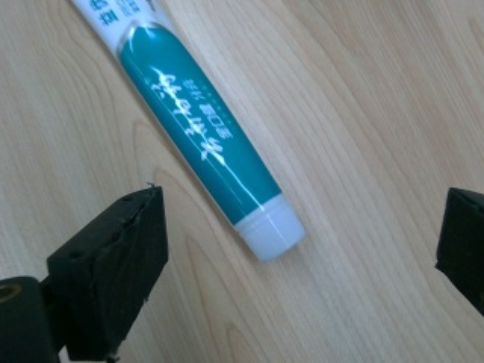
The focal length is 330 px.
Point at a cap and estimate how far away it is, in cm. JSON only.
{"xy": [274, 232], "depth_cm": 15.1}
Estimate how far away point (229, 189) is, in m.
0.15
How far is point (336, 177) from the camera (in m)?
0.19
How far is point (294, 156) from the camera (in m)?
0.18
